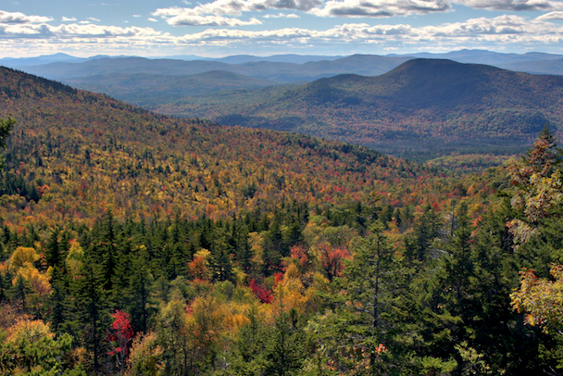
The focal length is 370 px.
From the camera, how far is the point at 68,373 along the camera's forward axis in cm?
1507

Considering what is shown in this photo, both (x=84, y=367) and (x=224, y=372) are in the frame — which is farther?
(x=84, y=367)

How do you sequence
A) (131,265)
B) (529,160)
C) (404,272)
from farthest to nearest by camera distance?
1. (131,265)
2. (529,160)
3. (404,272)

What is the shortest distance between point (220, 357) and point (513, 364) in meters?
20.2

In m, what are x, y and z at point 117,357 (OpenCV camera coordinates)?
(-16.83, 17.18, 37.50)

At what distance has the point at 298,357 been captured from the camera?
21.5m

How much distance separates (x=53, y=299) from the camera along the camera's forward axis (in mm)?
39330

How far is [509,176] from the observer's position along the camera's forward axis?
96.3ft

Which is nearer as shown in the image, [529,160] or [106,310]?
[529,160]

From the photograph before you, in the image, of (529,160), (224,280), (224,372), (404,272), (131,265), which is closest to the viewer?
(404,272)

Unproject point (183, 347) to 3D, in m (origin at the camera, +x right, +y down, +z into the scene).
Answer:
(-9.02, 14.53, 34.08)

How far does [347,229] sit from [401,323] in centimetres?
5051

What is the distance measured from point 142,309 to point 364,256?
30714 millimetres

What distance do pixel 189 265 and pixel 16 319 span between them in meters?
23.9

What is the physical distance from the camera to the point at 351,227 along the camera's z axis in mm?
81066

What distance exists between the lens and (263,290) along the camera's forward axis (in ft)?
190

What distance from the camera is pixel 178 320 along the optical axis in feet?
112

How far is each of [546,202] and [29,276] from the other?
57392 millimetres

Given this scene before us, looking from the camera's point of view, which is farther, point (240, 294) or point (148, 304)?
point (240, 294)

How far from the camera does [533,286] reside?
44.2 ft

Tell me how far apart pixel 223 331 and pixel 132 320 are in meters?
11.9

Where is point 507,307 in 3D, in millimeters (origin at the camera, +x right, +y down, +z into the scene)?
(15308, 8132, 27434)

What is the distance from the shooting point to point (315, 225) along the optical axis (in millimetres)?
80795
